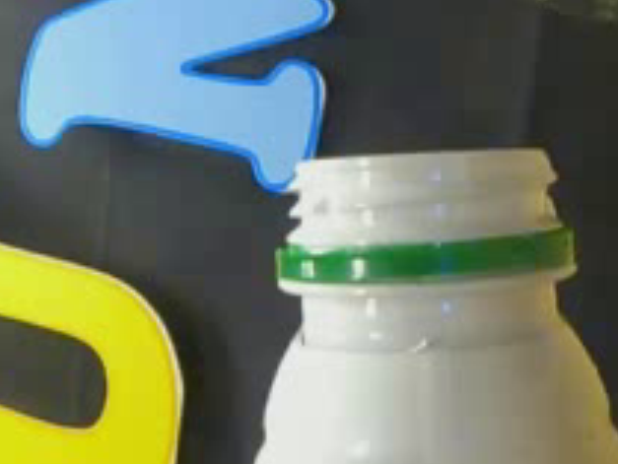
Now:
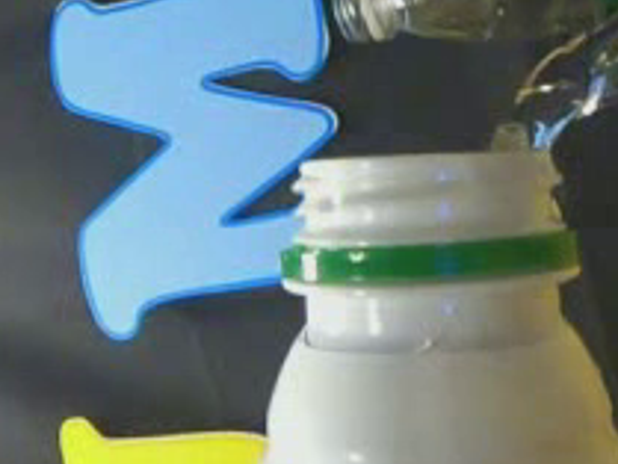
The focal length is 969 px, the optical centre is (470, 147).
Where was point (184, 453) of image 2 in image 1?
[50, 278]
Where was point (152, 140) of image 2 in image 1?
out of view
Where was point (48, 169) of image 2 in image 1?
out of view
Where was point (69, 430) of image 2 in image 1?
out of view
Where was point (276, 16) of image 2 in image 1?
out of view
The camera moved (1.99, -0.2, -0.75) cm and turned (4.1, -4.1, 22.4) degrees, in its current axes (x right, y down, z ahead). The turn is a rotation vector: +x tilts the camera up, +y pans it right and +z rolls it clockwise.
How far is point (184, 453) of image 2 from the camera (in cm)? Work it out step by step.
In image 1: (50, 278)
Lens distortion: too large to triangulate
Depth by eye ≈ 78.5 cm
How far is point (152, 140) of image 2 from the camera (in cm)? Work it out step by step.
In image 1: out of view, so can't triangulate
Depth by eye ≈ 80.7 cm
